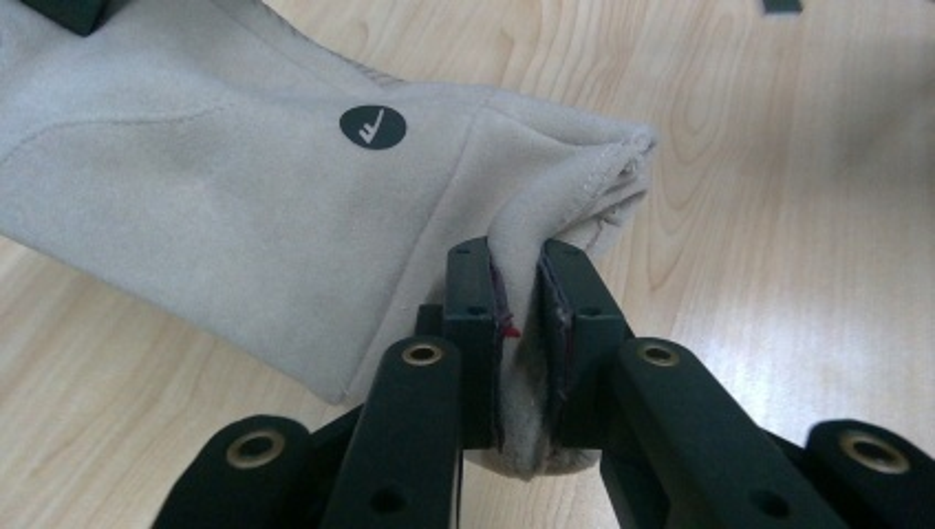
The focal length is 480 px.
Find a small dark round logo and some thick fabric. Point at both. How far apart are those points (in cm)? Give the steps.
Small dark round logo: pixel (371, 124), depth: about 13.0 cm
Thick fabric: pixel (274, 219), depth: about 11.7 cm
Gap across the image: about 3.4 cm
Depth gap = 13.0 - 11.7 = 1.3 cm
Straight-line distance = sqrt(gap across the image^2 + depth gap^2) = sqrt(3.4^2 + 1.3^2) = 3.6 cm
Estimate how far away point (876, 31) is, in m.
0.273
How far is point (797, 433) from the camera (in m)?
0.181
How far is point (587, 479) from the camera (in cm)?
18.1
